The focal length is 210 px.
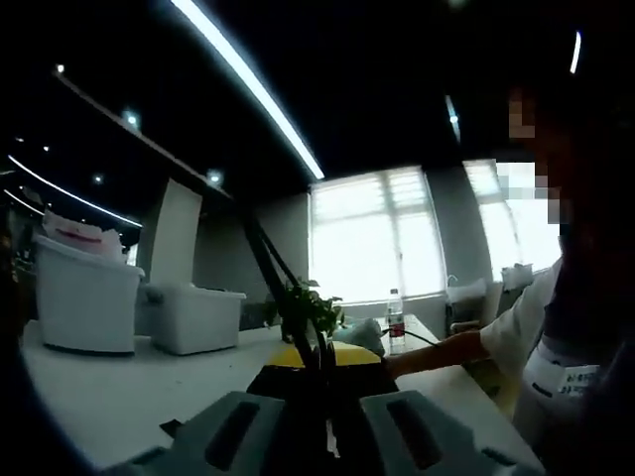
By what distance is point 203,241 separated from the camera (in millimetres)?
3846

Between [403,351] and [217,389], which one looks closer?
[217,389]

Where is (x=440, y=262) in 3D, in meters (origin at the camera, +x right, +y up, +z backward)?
(1.410, -0.255, -2.267)

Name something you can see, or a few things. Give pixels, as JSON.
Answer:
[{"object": "cable", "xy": [267, 260]}, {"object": "water bottle", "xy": [395, 322]}, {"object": "potted plant", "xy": [303, 301]}]

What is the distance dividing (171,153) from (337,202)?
2500 millimetres

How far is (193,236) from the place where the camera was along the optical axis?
2731 millimetres

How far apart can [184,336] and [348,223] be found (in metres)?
2.527

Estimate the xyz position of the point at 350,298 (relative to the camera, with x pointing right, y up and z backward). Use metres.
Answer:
(0.329, -0.722, -2.539)

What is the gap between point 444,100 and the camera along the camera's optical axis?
1.760 meters

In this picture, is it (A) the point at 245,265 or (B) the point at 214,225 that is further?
(B) the point at 214,225

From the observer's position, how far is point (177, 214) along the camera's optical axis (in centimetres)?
245.7

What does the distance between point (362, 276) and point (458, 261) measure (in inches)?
48.76

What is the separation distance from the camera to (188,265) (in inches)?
100.40

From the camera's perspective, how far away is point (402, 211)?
2.624 meters

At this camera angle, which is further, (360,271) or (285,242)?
(285,242)

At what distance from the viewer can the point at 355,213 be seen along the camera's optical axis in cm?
286.2

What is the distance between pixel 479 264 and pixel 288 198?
2.967m

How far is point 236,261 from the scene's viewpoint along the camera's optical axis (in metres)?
3.337
